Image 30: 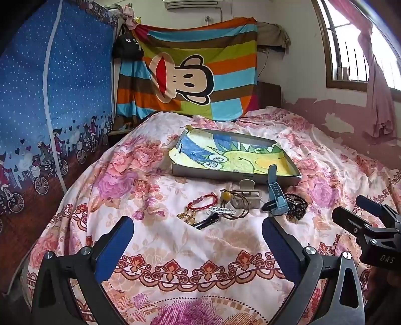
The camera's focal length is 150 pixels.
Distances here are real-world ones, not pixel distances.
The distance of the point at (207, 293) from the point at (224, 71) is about 1.807m.
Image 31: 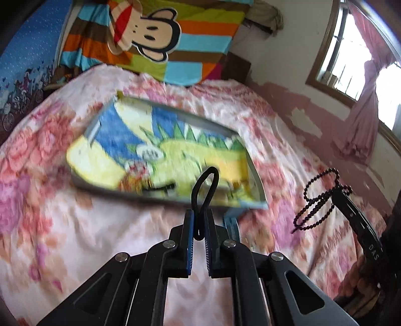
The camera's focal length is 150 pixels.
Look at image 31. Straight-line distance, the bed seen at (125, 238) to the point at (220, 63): 1.526m.
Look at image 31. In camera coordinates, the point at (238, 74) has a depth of 1.526m.
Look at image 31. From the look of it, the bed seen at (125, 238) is 0.163m from the camera.
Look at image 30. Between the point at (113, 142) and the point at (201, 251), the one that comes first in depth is the point at (201, 251).
